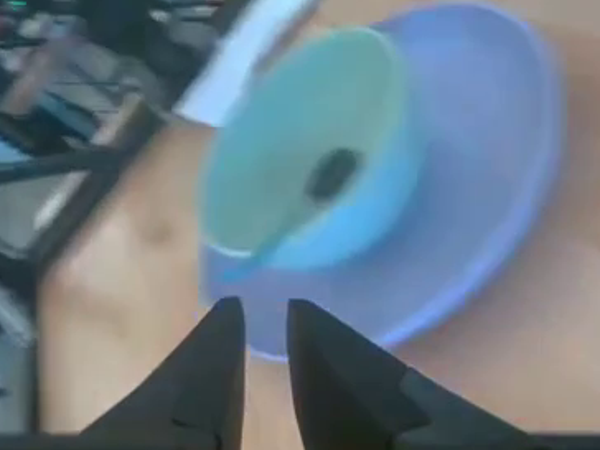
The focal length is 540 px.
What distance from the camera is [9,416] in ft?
1.791

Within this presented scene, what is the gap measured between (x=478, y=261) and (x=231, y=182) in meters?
0.167

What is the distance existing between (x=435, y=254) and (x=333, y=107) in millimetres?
120

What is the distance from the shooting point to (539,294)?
273 mm

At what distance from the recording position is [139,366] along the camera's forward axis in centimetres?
44.6

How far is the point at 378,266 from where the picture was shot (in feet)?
1.102

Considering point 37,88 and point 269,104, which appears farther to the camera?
point 37,88

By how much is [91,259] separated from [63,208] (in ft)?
0.424

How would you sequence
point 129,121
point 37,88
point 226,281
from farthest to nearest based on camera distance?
point 37,88
point 129,121
point 226,281

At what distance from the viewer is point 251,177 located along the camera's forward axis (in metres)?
0.371

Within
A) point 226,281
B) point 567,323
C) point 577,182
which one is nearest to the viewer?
point 567,323

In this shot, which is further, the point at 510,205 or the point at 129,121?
the point at 129,121

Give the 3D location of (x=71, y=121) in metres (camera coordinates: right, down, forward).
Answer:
(-0.865, -0.396, 1.952)

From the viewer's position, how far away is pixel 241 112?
1.202 ft

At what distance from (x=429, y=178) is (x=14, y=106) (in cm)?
191.1

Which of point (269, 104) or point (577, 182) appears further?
point (269, 104)

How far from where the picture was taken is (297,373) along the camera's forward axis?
99mm

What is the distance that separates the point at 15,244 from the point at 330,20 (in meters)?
0.523

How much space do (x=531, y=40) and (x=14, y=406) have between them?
579 millimetres

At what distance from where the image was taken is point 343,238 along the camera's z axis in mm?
285

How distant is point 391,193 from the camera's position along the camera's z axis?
0.918 ft

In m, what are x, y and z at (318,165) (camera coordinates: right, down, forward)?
(0.012, -0.042, 0.386)

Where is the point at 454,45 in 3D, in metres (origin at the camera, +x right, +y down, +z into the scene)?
(0.099, -0.118, 0.372)
